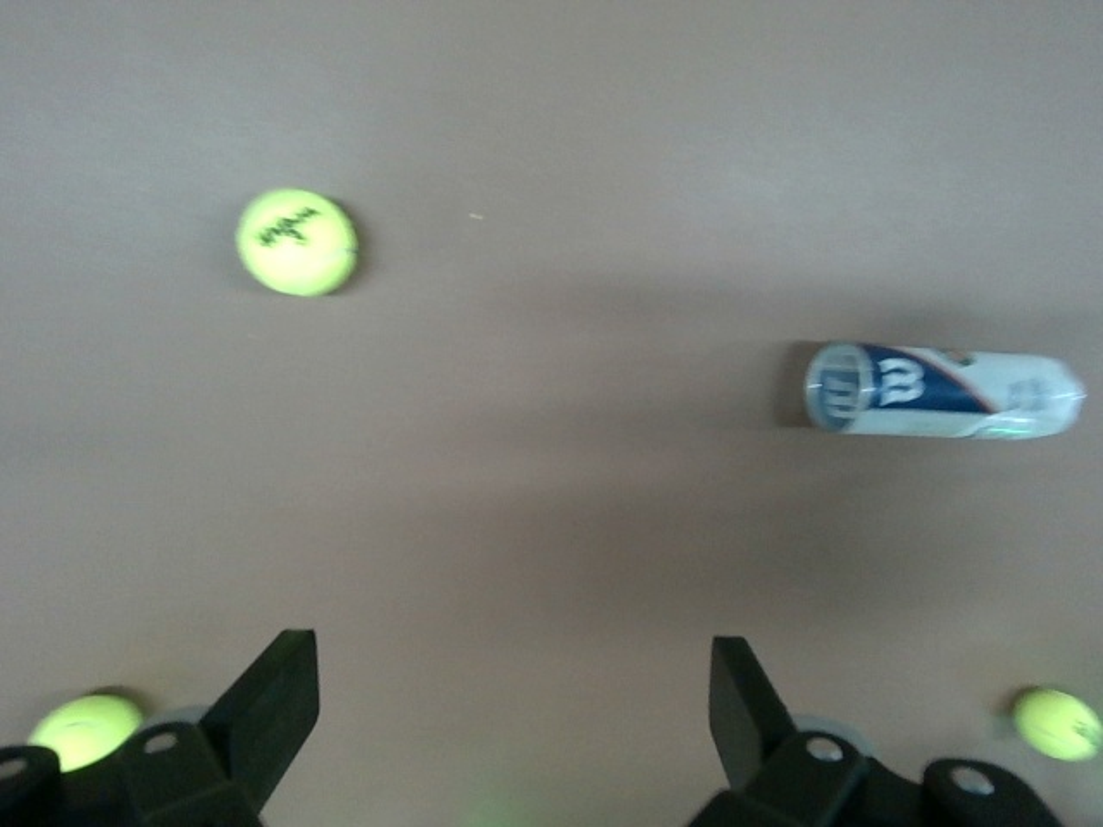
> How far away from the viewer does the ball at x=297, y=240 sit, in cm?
approx. 41.4cm
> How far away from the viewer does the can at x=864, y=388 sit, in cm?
approx. 49.5cm
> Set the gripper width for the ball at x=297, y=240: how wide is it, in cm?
approx. 7.3cm
